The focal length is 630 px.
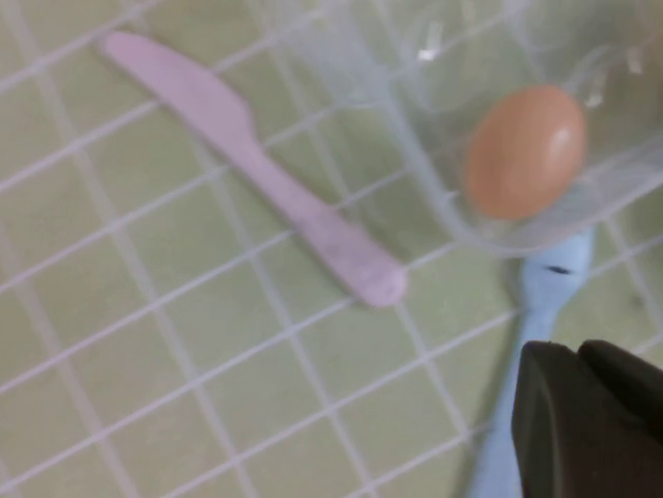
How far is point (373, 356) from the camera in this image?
11.12 inches

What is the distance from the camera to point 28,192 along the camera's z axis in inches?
11.38

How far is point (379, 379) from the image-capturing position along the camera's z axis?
0.283 m

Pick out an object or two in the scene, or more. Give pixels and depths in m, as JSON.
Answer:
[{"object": "box wall", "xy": [414, 126], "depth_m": 0.277}]

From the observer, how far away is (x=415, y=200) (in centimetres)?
27.9

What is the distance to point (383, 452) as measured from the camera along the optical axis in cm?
28.4

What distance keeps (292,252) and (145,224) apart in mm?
68

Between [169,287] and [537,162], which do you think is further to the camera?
[169,287]

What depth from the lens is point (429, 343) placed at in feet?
0.922

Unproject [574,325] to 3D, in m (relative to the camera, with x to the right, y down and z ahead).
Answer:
(0.105, 0.031, 0.277)

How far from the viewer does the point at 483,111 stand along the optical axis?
0.903ft

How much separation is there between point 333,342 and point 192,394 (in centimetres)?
6.8

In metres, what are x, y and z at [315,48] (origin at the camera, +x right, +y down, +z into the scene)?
(-0.008, -0.092, 0.281)

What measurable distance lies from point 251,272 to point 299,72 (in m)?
0.092

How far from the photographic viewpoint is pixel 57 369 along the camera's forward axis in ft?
0.950

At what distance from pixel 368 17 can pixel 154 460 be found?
220 mm
